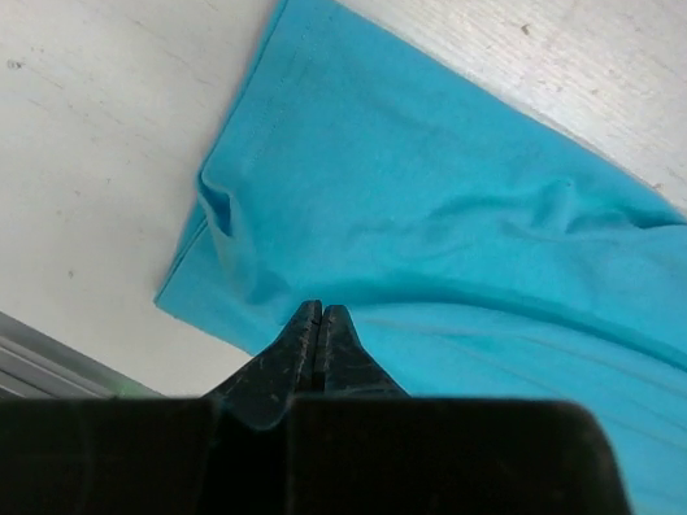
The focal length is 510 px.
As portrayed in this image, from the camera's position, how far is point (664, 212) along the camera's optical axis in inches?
9.10

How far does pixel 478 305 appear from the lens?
0.257m

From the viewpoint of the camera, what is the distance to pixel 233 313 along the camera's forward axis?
0.881 feet

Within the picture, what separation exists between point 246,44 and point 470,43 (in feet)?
0.314

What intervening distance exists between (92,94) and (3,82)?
0.043m

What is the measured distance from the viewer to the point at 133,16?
218 millimetres

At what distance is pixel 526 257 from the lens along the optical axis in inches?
9.60

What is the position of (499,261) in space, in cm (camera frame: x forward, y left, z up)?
(24.6, -7.5, -0.2)

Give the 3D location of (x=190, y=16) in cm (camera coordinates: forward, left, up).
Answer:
(21.7, 6.5, 10.3)

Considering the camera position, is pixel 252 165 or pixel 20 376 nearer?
pixel 252 165

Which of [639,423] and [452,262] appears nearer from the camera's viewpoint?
[452,262]

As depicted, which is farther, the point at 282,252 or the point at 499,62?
the point at 282,252

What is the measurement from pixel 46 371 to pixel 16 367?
0.019m

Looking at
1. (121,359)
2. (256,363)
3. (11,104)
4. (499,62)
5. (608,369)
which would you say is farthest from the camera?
(121,359)

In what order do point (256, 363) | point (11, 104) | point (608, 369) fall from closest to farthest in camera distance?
point (256, 363) < point (11, 104) < point (608, 369)

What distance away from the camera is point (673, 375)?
0.865 feet

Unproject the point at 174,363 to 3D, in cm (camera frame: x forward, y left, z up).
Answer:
(29.0, 9.6, -6.1)

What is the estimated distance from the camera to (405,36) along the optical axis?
214 mm

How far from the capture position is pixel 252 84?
225 mm

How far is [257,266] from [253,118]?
2.85 inches

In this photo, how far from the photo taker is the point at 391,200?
0.784ft

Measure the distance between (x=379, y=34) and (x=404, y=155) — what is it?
52mm

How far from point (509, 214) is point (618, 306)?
0.247ft
